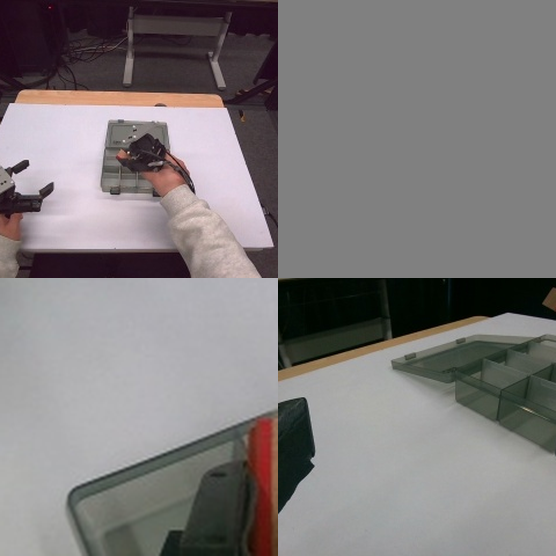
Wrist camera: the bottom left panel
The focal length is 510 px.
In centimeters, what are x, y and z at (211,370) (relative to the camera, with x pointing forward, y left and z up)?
(25.3, -3.6, 2.3)

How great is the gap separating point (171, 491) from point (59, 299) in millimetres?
124

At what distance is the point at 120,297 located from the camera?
28.3cm

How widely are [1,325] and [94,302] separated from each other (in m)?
0.047

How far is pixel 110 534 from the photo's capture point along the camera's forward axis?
0.214 meters

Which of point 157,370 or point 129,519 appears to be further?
point 157,370

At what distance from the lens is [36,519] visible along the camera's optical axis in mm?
223

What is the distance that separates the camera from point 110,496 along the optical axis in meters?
0.185

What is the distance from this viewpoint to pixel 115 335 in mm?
270

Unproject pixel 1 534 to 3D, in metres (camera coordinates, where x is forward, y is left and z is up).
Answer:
(0.222, 0.054, -0.048)

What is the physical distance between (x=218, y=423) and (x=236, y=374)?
29 mm

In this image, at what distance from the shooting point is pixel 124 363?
261mm

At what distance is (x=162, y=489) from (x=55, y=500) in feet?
0.147

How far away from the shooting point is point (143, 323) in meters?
0.273

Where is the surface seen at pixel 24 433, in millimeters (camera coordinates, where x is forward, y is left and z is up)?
(246, 49, -8)

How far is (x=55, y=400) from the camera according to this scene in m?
0.253

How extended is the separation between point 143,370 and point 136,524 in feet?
0.261

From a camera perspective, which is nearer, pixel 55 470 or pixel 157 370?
pixel 55 470

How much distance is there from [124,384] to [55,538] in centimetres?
8.0

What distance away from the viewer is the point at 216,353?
0.258 meters
